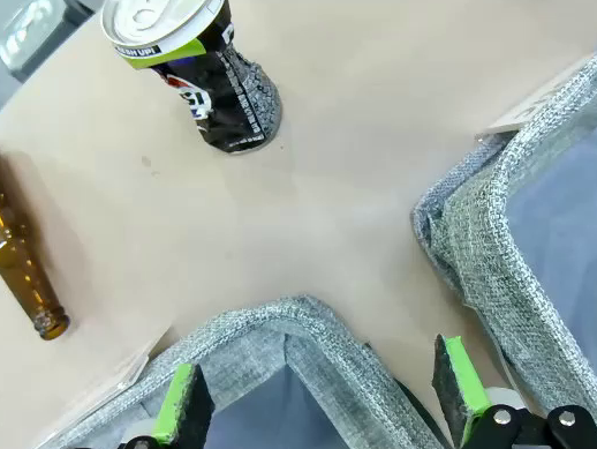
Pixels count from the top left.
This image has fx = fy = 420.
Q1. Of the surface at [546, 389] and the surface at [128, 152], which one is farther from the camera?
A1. the surface at [128, 152]

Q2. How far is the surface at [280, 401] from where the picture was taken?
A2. 0.239 meters

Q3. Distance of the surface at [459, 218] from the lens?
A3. 0.173 meters

